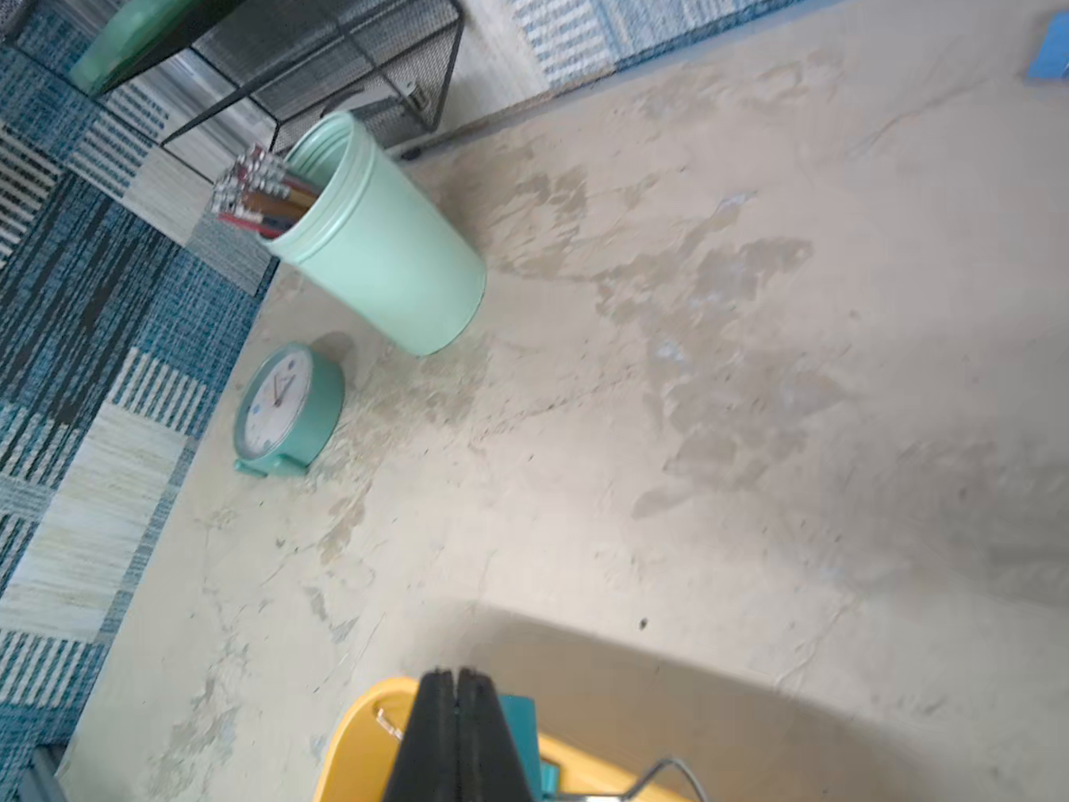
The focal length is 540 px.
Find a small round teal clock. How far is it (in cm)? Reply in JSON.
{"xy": [292, 403], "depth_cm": 50.3}
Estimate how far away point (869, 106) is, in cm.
31.3
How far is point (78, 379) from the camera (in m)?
0.636
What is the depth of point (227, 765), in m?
0.422
